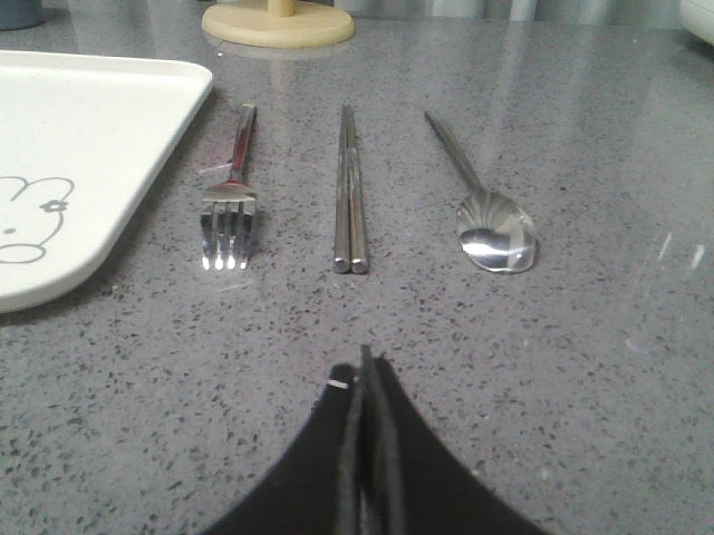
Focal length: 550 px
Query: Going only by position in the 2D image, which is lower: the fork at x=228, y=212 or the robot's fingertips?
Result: The robot's fingertips
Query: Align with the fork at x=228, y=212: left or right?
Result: Left
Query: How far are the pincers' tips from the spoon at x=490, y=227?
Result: 0.16 m
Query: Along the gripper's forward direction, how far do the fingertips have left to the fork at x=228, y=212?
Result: 0.14 m
